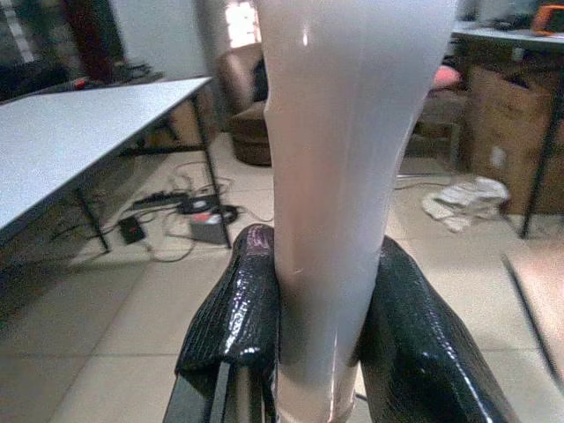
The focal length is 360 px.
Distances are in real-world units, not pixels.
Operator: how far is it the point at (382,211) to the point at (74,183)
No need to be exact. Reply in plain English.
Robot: The estimated distance from the point at (74,183) to the point at (382,211) is 62 centimetres.
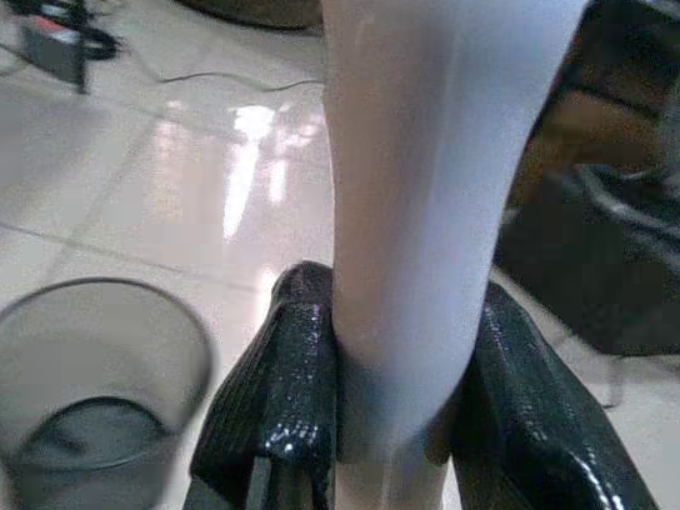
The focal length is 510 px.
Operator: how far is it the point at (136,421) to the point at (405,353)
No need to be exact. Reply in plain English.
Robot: The estimated distance from the point at (405,353) to the point at (136,421) is 76 centimetres.
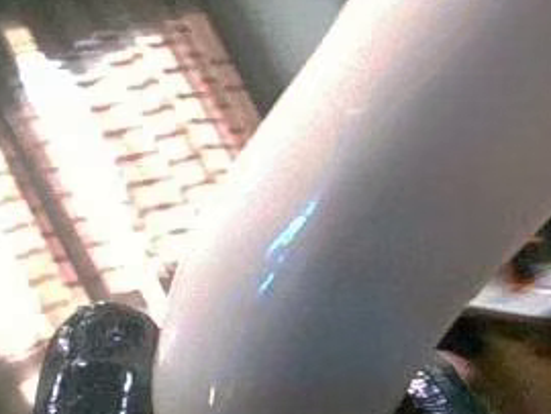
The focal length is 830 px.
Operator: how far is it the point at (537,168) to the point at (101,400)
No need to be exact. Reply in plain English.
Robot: The estimated distance from the point at (101,400) to the point at (537,168) is 4 centimetres.
